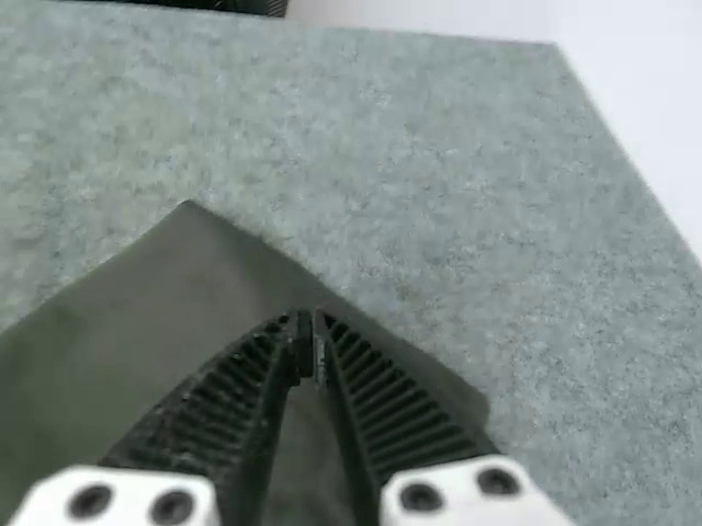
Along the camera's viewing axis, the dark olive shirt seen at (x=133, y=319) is 201 mm out.
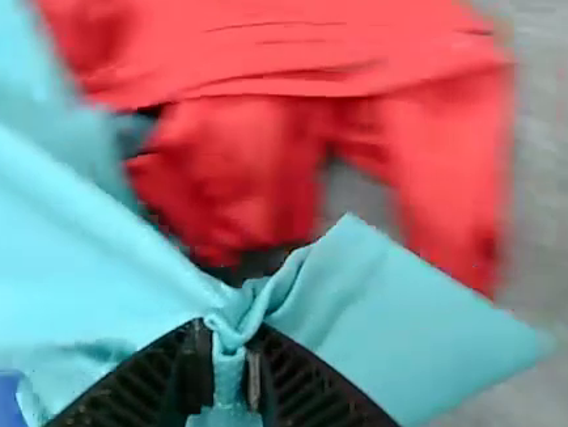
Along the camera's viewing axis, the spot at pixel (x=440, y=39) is 234 mm out.
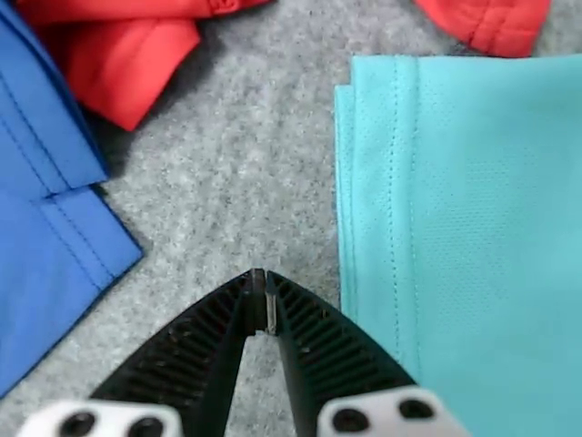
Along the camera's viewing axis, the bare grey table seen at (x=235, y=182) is 137 mm out.
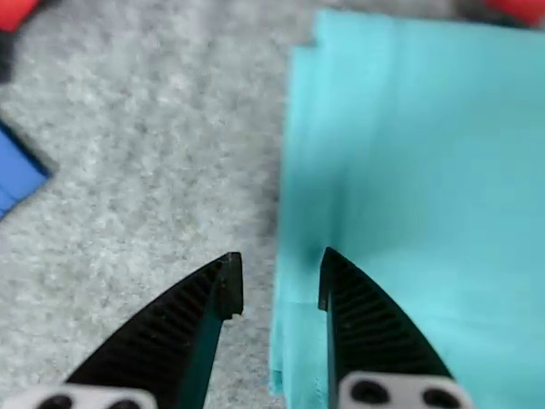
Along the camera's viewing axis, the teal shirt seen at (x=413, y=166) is 119 mm out.
